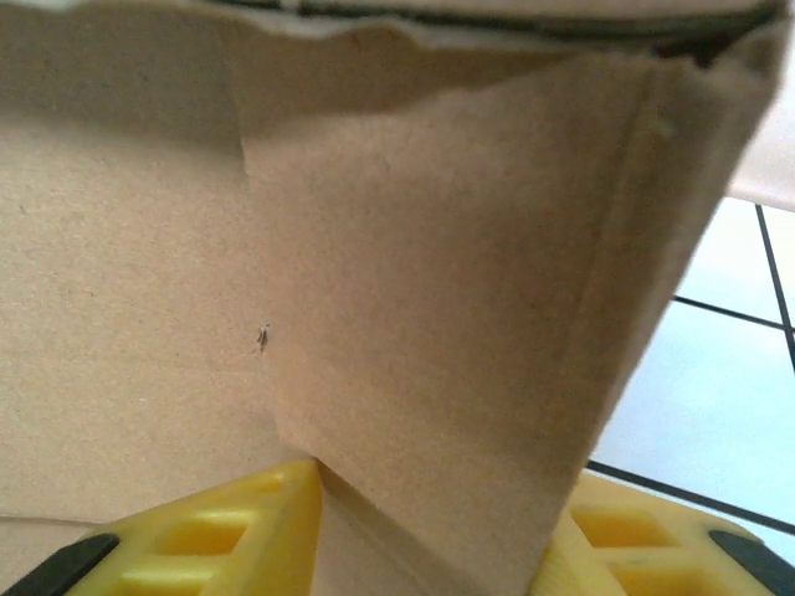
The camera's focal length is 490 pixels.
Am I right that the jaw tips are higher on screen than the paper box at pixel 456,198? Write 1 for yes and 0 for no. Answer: 0
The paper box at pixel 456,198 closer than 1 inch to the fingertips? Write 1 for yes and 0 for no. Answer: 0
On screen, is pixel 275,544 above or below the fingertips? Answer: below
